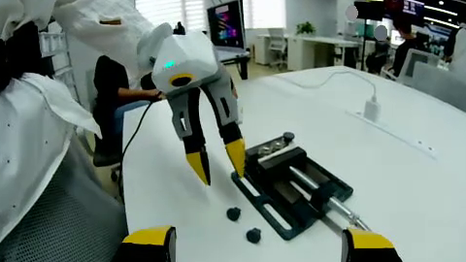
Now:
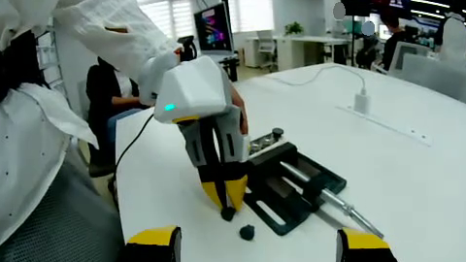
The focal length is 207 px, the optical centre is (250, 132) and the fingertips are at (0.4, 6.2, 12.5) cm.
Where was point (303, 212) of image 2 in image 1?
[309, 219]
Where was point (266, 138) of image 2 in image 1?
[277, 141]
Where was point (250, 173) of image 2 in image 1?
[259, 176]
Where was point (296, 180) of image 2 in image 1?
[304, 186]
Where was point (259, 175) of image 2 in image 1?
[268, 178]
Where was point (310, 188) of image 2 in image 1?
[318, 195]
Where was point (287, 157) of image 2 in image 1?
[297, 162]
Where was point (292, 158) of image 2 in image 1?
[301, 163]
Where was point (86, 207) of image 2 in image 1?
[90, 198]
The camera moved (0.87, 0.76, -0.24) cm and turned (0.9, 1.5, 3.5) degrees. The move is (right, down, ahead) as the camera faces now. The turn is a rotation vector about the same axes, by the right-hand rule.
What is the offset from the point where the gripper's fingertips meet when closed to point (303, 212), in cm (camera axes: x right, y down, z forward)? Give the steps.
In image 1: (309, 219)
Lens distortion: too large to triangulate
Estimated depth ≈ 23.1 cm
Right of the camera ≈ 6.4 cm
Down from the camera ≈ 9.8 cm
From the fingertips = (right, down, depth) - fingertips = (6.4, 9.8, 23.1) - (0.4, 6.2, 12.5) = (6.0, 3.6, 10.6) cm
Is that point where the fingertips would close? no
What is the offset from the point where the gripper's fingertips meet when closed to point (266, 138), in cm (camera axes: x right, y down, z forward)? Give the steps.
In image 1: (277, 141)
Lens distortion: small
Corrected for the turn = (277, 141) rotated by (-0.9, -1.5, -3.5) degrees = (272, 143)
Parallax in x = 272 - 266 = 6 px, too small to triangulate
Estimated depth ≈ 33.4 cm
Right of the camera = (x - centre x) * depth / focal length = (266 - 250) * 33.4 / 207 = 2.6 cm
Down from the camera = (y - centre y) * depth / focal length = (138 - 132) * 33.4 / 207 = 1.0 cm
From the fingertips = (right, down, depth) - fingertips = (2.6, 1.0, 33.4) - (0.4, 6.2, 12.5) = (2.2, -5.2, 20.9) cm
Is that point where the fingertips would close? no
